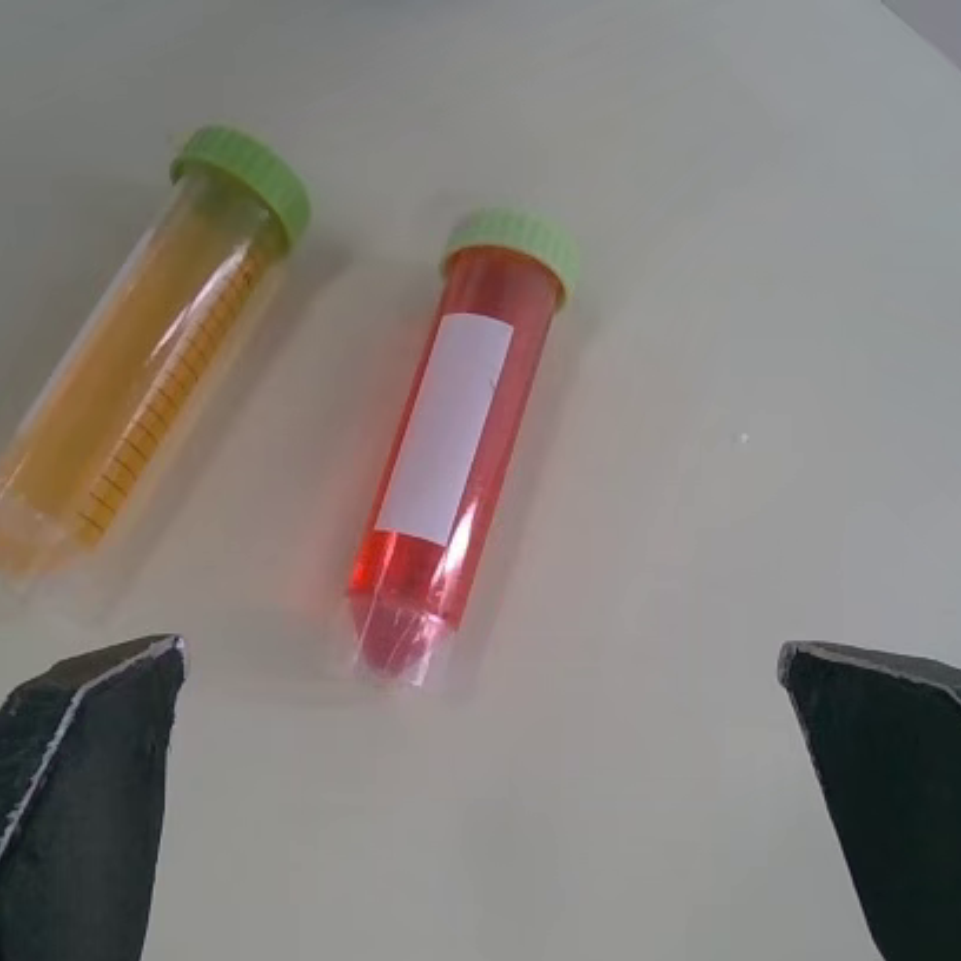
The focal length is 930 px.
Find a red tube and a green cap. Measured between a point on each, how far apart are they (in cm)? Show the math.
Red tube: pixel (425, 540), depth ≈ 21.4 cm
Green cap: pixel (227, 151), depth ≈ 22.4 cm
Offset in the image plane ≈ 10.6 cm
Depth offset = 22.4 − 21.4 = 1.0 cm
Distance = √(offset in the image plane² + depth offset²) = √(10.6² + 1.0²) = 10.6 cm
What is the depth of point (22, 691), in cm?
7.6
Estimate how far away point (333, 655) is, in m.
0.23
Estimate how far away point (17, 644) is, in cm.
21.7
